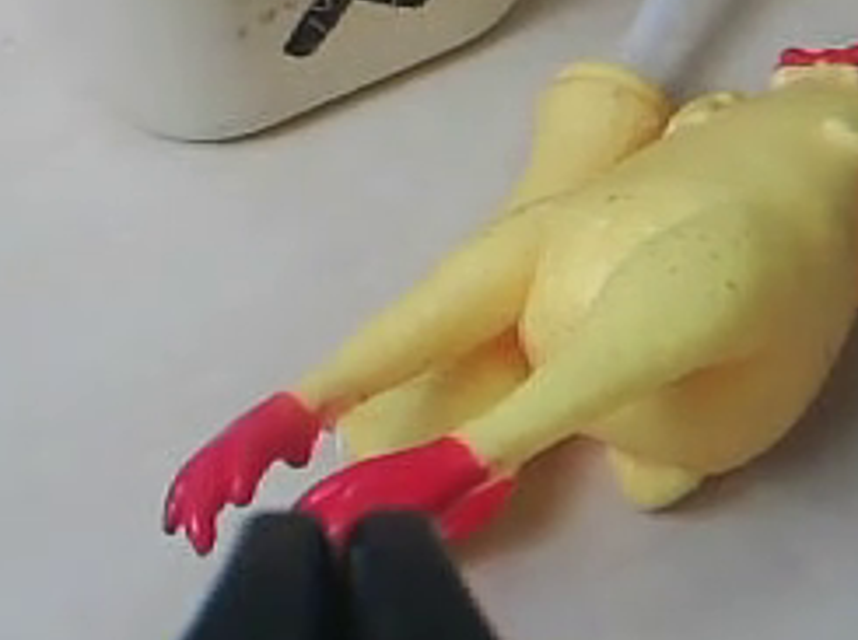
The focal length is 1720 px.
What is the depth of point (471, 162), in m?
0.534
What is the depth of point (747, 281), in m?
0.391
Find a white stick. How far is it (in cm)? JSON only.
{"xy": [660, 43], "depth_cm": 52.3}
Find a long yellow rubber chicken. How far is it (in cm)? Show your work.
Position in the image: (674, 271)
Endpoints: (498, 216), (750, 459)
Size in pixels = √((750 - 498)² + (459 - 216)²) = 350 px
Actual size ≈ 8.6 cm
Distance = focal length · actual size / size in pixels = 1720 · 8.6 / 350 = 42.3 cm
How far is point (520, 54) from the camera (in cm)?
56.3
